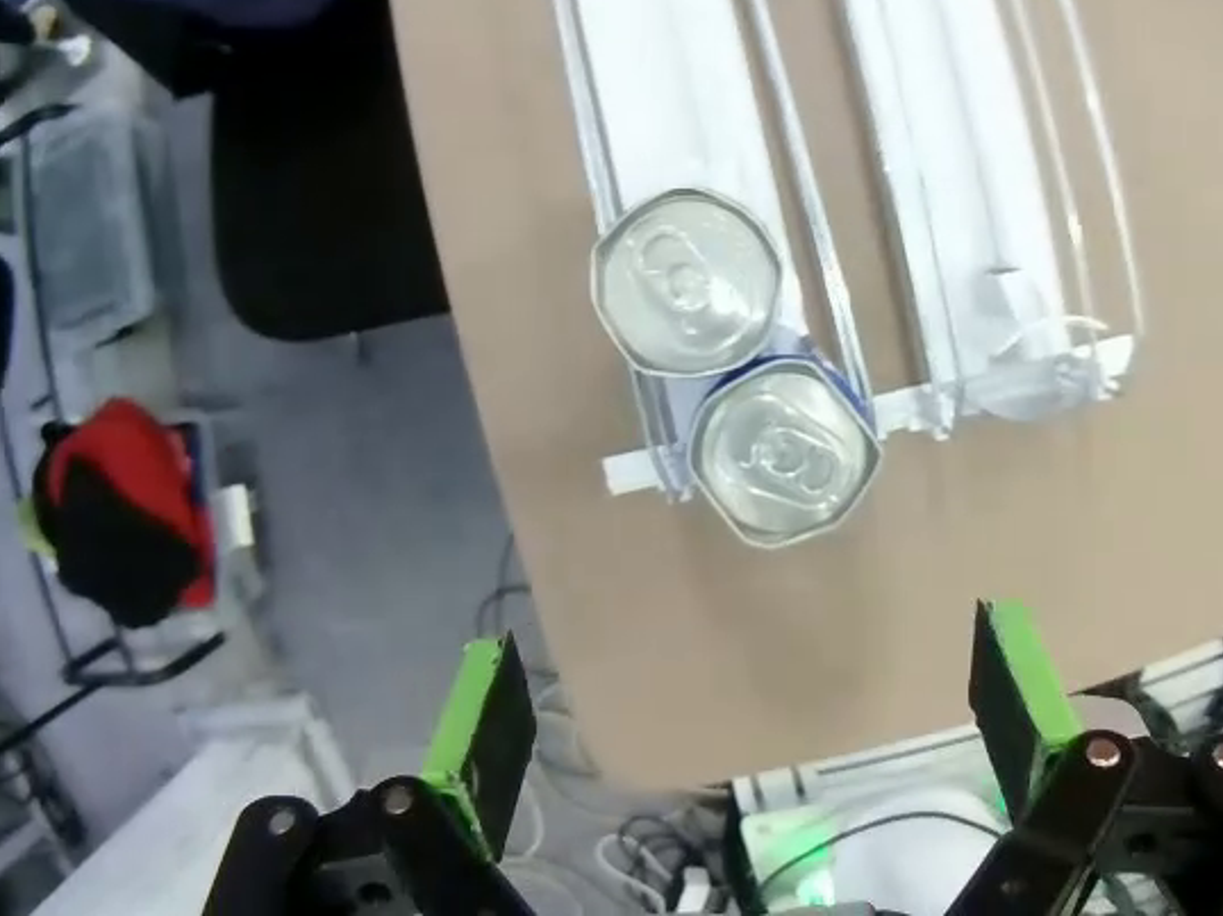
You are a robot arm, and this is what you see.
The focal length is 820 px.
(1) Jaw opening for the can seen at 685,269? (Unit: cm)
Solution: 5.0cm
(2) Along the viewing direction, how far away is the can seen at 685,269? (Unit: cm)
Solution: 21.4cm
